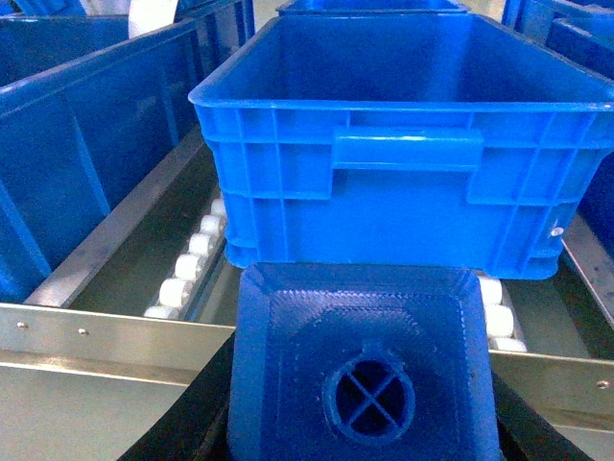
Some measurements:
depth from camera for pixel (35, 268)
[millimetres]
About 338mm.
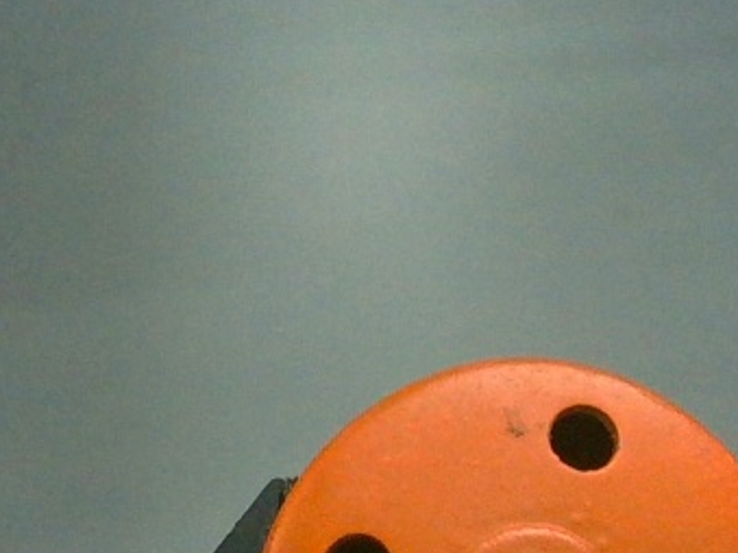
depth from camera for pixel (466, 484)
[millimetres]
About 71mm.
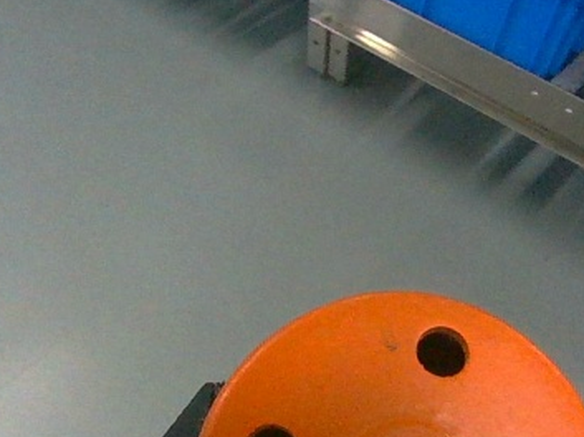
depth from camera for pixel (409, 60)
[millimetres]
About 1144mm.
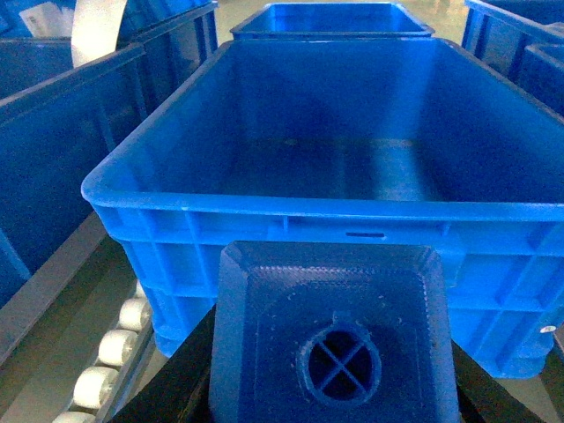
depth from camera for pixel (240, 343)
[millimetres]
About 61mm.
